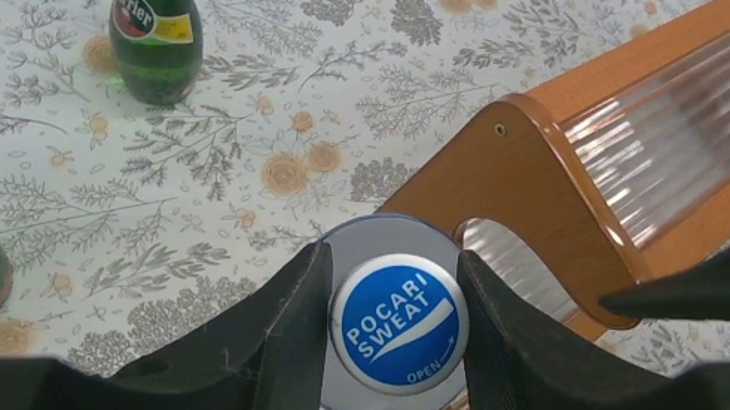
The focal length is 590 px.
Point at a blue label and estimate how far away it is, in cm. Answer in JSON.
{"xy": [399, 315], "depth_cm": 12.8}
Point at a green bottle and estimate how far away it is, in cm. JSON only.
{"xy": [155, 17], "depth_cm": 39.1}
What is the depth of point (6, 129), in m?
0.45
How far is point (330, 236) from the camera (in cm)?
16.4
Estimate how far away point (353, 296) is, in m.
0.13
